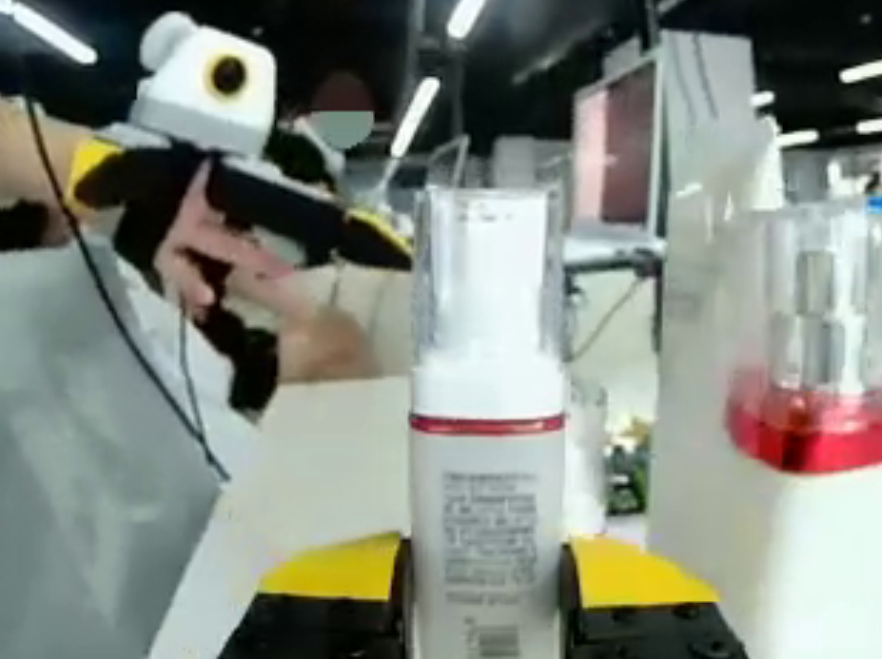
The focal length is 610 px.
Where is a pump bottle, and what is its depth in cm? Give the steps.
Pixel: (486, 466)
Opposite edges: (409, 467), (563, 467)
Size in pixels = 563 − 409 = 154 px
Actual size ≈ 2.7 cm
Depth = focal length × actual size ÷ size in pixels = 610 × 2.7 ÷ 154 = 10.7 cm
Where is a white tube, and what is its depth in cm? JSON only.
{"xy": [709, 323], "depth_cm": 14.2}
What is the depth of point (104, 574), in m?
0.212
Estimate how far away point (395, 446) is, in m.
0.437
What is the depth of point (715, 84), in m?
4.881
